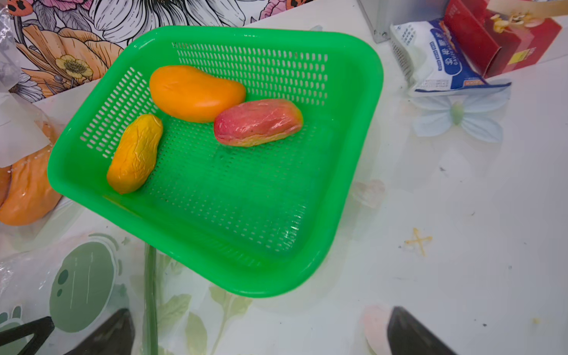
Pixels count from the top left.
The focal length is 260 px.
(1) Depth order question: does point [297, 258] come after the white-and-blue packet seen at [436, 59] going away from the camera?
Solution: no
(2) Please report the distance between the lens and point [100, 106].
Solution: around 34.3 centimetres
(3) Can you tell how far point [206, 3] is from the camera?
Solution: around 44.5 centimetres
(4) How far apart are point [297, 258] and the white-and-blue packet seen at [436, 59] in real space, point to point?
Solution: around 27.5 centimetres
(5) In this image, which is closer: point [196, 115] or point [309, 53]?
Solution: point [309, 53]
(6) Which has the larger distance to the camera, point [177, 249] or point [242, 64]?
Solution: point [242, 64]
